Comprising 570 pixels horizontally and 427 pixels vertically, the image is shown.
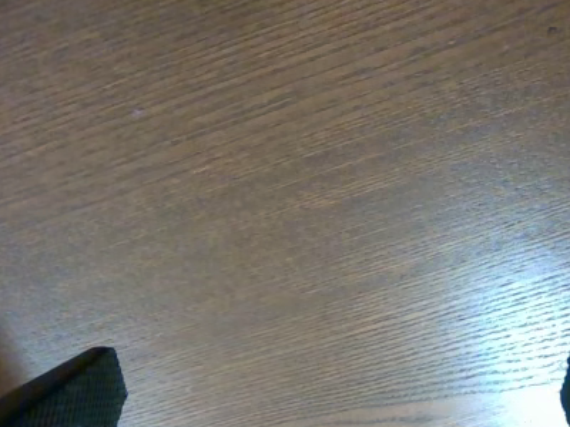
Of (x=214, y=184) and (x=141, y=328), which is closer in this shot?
(x=214, y=184)

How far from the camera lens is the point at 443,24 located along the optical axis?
184mm

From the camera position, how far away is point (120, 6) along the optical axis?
0.197 metres

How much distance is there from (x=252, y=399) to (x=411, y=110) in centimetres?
16.9

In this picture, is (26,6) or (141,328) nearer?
(26,6)

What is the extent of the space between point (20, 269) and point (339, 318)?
0.516 feet

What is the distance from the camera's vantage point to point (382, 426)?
247 millimetres

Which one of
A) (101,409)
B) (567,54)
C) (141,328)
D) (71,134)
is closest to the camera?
(101,409)

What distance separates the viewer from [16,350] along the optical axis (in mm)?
255

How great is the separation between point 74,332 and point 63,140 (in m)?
0.098

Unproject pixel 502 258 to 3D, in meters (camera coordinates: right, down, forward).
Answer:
(0.104, 0.022, 0.212)

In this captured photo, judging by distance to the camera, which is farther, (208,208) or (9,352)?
(9,352)

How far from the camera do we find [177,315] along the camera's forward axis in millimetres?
239

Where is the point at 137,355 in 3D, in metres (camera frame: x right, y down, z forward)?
(-0.075, 0.073, 0.248)

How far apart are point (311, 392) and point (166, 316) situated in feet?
0.277

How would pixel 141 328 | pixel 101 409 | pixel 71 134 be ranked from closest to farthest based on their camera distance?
pixel 101 409 < pixel 71 134 < pixel 141 328

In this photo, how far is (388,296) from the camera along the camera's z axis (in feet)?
0.735

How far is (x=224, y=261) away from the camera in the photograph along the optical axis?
0.745ft

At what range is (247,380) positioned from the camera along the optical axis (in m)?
0.247

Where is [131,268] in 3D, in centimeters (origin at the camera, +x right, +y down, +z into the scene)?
(-7.3, 2.6, 23.3)

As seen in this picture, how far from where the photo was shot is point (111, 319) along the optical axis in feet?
0.798

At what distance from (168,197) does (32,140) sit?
6.5 cm

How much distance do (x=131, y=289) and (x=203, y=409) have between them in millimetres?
76
